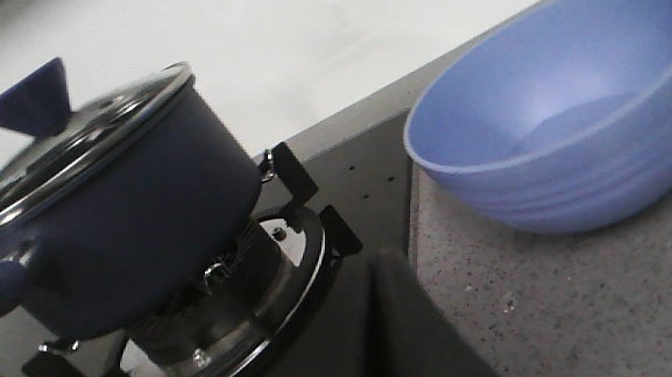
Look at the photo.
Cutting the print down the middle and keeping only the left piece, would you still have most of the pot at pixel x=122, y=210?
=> yes
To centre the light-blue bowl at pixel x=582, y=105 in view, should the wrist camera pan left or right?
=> right
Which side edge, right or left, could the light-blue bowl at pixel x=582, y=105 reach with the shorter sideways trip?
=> right
